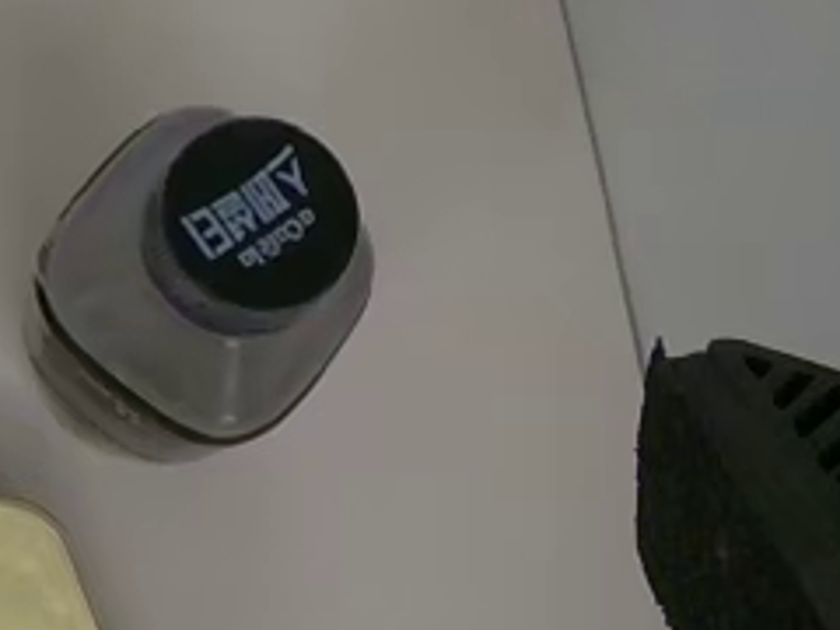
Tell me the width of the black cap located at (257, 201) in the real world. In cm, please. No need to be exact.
roughly 4 cm
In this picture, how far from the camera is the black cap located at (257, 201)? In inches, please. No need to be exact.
roughly 10 in
